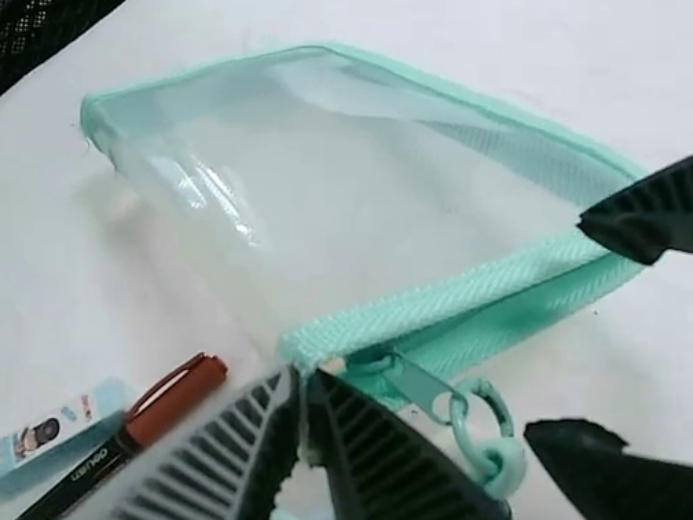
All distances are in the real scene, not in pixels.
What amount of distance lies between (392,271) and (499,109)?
94 millimetres

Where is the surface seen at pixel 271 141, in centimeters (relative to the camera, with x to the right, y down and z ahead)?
(-3.9, -6.2, 32.5)

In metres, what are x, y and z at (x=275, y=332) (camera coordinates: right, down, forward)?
(-0.030, 0.030, 0.258)

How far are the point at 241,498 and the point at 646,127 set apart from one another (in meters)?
0.238

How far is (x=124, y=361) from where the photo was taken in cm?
27.5

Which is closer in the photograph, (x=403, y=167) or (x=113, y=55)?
(x=403, y=167)

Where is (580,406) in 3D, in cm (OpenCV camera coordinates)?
(7.7, 4.8, 20.3)

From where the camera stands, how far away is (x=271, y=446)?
10.6 centimetres

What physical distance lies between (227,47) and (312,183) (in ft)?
0.461

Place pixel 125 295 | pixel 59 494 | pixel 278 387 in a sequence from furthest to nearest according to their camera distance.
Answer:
pixel 125 295 → pixel 59 494 → pixel 278 387

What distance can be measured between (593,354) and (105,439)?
0.612 feet

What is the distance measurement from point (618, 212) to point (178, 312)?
20.5 cm

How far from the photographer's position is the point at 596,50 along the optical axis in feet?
0.965

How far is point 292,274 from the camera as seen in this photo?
27.3 centimetres

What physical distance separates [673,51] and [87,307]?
0.294 meters

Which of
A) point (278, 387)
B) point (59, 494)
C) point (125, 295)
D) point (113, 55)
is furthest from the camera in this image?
point (113, 55)

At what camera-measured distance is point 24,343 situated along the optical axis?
0.300 metres

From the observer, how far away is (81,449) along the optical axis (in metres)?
0.247

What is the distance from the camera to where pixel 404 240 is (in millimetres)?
265

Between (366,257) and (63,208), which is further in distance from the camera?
(63,208)

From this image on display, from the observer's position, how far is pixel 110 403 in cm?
24.4

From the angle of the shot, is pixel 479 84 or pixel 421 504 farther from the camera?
pixel 479 84

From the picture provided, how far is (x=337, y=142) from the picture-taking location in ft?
1.022
